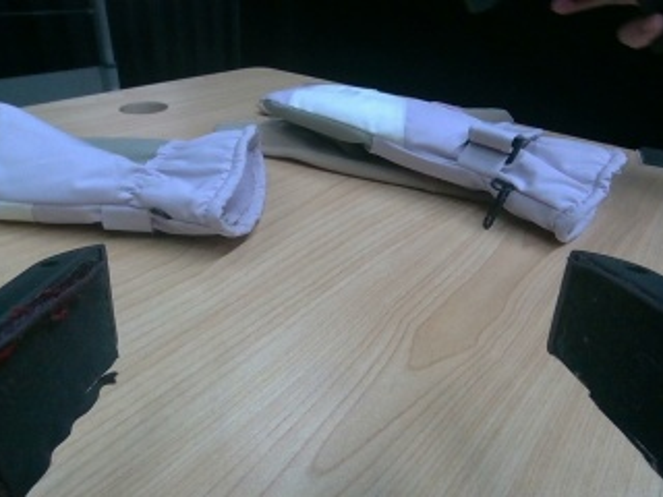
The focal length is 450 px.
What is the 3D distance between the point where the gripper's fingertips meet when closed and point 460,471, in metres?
0.080

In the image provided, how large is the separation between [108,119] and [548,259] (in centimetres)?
39.0

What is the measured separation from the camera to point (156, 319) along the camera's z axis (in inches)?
7.37

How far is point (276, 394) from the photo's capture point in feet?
0.528

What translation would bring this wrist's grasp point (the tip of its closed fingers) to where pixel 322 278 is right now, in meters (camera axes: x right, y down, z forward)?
(-0.004, 0.007, 0.110)

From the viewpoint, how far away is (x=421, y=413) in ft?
0.527

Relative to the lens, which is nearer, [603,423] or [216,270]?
[603,423]

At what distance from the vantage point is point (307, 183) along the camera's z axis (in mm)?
319

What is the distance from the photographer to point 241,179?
0.768ft

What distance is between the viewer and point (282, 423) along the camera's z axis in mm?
151

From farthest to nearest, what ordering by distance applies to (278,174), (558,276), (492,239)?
(278,174), (492,239), (558,276)

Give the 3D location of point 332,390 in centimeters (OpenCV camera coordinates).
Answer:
(0.0, 5.2, 16.5)

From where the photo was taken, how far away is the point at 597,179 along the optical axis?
0.872 feet

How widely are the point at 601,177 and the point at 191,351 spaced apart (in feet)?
0.791

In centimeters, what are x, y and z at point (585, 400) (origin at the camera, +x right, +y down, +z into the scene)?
(9.2, 5.6, 17.2)

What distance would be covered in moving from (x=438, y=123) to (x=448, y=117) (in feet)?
0.037

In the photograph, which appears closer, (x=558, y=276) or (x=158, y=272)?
(x=158, y=272)

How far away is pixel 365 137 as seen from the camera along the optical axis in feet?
1.015

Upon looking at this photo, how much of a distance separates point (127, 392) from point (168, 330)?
0.034 meters

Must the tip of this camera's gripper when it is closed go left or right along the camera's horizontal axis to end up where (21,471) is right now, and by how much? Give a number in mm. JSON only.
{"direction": "left", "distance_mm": 42}

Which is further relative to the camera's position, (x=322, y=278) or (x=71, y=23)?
(x=71, y=23)

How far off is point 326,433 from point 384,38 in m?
0.636

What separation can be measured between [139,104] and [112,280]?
1.070 ft

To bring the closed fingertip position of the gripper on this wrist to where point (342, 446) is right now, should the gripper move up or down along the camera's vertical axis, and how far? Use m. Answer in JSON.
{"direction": "down", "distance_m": 0.057}

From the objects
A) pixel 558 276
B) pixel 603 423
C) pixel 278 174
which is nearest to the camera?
pixel 603 423

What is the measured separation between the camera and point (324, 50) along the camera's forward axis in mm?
755

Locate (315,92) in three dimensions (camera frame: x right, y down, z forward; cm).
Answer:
(-1.2, -11.7, 33.6)
